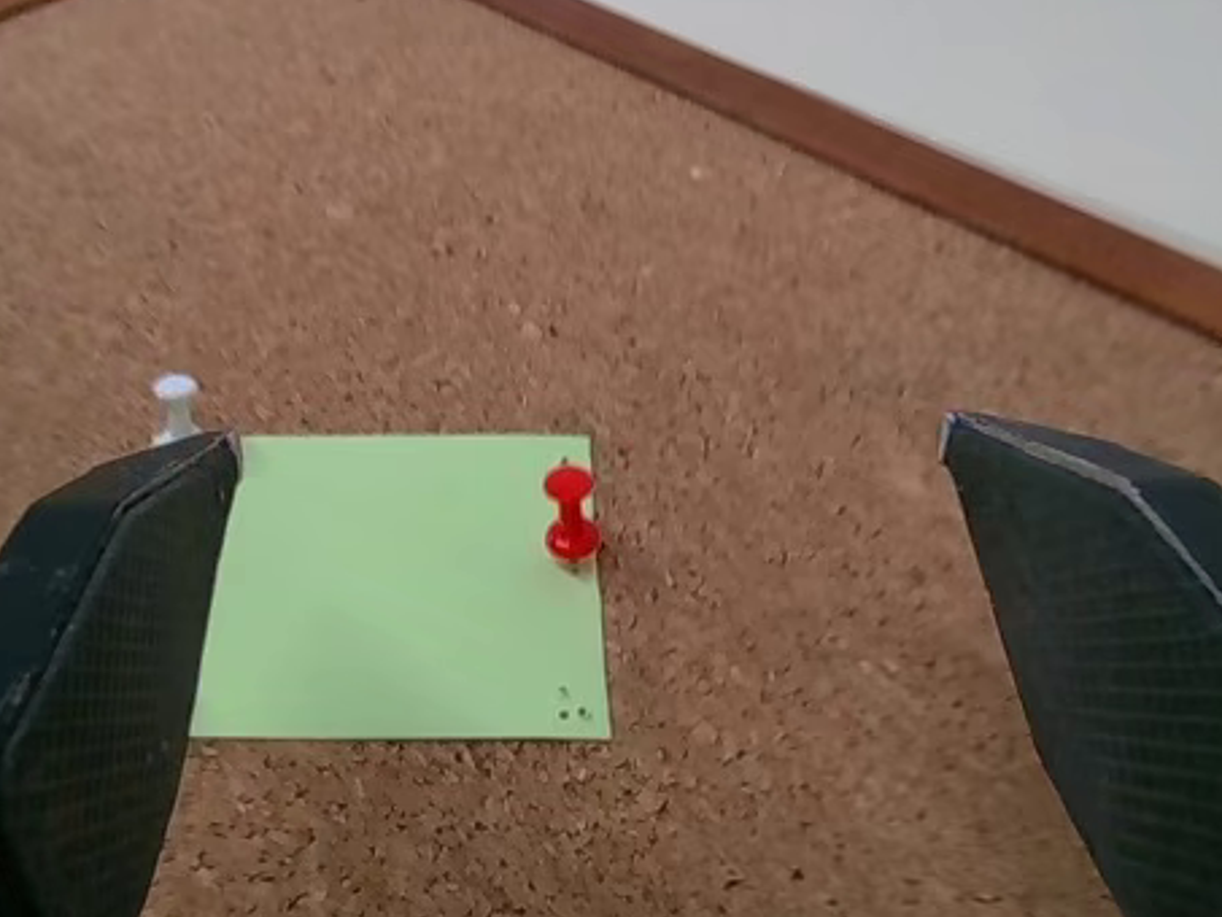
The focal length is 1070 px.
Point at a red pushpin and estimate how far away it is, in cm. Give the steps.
Position in the image: (570, 513)
Edge pixels: (573, 465), (573, 565)
Apparent span = 565 − 465 = 100 px
Physical span ≈ 1.5 cm
Distance from the camera = focal length × physical span / apparent span = 1070 × 1.5 / 100 = 16.1 cm
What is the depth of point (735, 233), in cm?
20.7
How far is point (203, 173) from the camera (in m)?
0.23
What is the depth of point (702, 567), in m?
0.15
